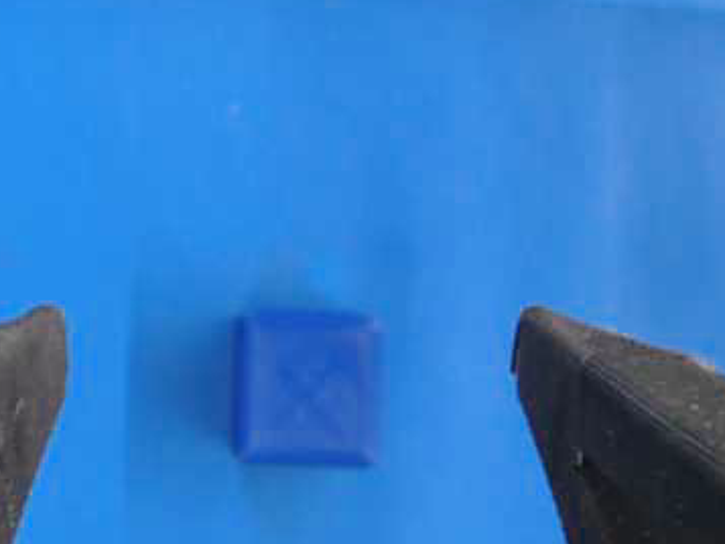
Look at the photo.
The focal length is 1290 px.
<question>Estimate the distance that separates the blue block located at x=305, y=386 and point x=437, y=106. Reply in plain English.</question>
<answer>As the crow flies, the blue block located at x=305, y=386 to point x=437, y=106 is 9.7 centimeters.</answer>
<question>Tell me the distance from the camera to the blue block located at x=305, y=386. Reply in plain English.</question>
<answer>As far as I can tell, the blue block located at x=305, y=386 is 32.6 centimeters from the camera.</answer>
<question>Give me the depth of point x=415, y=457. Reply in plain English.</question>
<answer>Seen from the camera, point x=415, y=457 lies at a depth of 36.9 centimeters.</answer>
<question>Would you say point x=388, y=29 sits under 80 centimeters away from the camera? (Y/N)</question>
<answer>Y</answer>
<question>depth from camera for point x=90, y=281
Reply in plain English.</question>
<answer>Looking through the camera, point x=90, y=281 is about 35.9 centimeters away.</answer>
